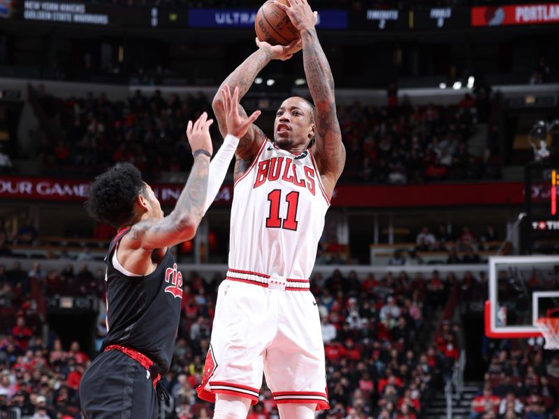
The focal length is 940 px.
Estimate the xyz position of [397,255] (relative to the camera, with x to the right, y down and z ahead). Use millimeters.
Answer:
(3323, 1304, 26312)

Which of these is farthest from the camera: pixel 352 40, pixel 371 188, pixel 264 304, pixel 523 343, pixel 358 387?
pixel 352 40

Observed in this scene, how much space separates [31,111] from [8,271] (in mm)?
7212

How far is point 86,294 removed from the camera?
911 inches

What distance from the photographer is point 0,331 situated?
21.0 metres

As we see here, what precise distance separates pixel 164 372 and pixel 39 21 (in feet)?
79.7

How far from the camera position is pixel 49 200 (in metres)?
26.7

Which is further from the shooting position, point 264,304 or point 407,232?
point 407,232

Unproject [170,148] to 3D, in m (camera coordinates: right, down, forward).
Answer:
(-3.26, -1.82, 27.95)

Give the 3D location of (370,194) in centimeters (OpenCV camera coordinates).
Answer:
(265, -44, 2722)

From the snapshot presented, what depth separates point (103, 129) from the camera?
28.0 meters

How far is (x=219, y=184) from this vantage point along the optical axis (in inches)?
214

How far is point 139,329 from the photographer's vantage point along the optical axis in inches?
211

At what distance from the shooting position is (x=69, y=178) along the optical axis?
26484 millimetres

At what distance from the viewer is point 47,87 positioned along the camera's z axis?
96.0 ft

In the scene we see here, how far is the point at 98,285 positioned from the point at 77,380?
5595 mm

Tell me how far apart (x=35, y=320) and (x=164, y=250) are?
56.2 ft

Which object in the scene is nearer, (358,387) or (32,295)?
(358,387)

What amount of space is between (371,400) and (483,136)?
42.8 feet

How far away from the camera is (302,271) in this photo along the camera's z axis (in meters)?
6.26

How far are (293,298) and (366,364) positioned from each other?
42.8 ft

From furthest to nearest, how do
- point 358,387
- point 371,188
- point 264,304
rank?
point 371,188 > point 358,387 > point 264,304

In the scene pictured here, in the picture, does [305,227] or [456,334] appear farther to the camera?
[456,334]
